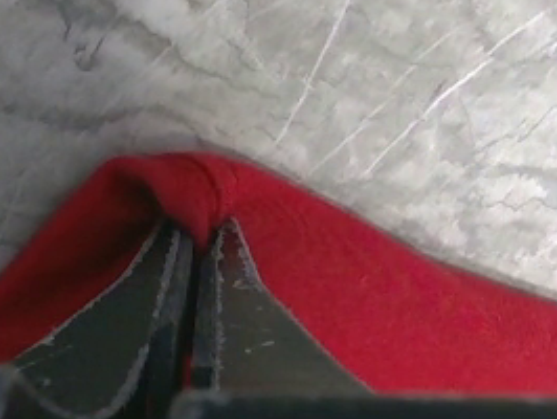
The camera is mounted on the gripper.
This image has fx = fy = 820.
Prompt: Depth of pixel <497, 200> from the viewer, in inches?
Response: 7.5 inches

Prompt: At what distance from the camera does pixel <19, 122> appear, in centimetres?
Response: 12.9 centimetres

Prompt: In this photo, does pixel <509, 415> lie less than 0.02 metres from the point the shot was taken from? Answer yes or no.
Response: No

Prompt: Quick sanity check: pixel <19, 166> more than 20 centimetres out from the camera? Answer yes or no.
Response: No

